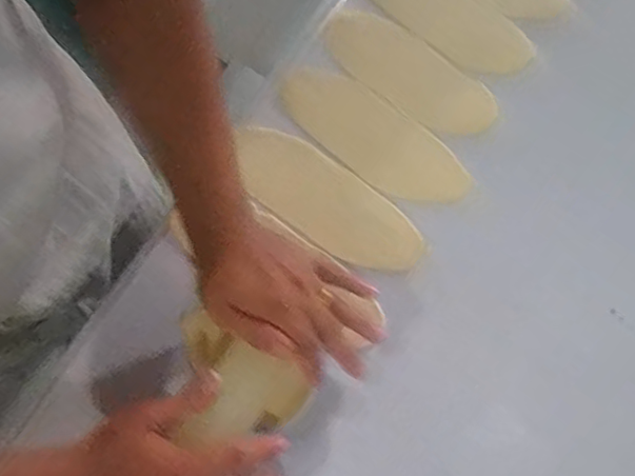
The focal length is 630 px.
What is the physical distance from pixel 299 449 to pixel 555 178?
1.138 ft

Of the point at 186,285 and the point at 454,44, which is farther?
the point at 186,285

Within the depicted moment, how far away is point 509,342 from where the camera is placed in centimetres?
55.9

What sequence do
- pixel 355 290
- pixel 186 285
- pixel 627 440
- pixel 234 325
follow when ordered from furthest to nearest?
pixel 186 285, pixel 627 440, pixel 355 290, pixel 234 325

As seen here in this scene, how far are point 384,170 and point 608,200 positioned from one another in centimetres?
21.3

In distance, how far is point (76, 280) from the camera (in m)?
0.640

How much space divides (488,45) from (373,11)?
0.123 meters

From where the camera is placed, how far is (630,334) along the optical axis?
571mm

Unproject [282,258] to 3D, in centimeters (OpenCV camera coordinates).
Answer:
(-2.8, 1.7, 51.2)

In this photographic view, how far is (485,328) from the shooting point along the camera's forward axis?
0.562 m

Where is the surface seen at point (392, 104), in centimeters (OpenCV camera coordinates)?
(7.4, -13.1, 61.6)

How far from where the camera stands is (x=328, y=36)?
0.629m

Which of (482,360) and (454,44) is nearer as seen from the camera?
(482,360)

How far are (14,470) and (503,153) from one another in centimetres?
48.5

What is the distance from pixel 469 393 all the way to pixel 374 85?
308 millimetres

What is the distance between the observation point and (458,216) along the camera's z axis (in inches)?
23.05

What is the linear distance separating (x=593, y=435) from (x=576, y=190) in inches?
9.31

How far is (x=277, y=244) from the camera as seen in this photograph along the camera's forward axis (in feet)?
1.710

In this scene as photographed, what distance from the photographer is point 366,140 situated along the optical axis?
1.988 feet

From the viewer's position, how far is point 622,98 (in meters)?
0.611

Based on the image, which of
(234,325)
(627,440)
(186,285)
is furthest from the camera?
(186,285)

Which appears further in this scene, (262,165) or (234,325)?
(262,165)

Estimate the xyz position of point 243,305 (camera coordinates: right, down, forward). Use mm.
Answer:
(-56, 52, 484)
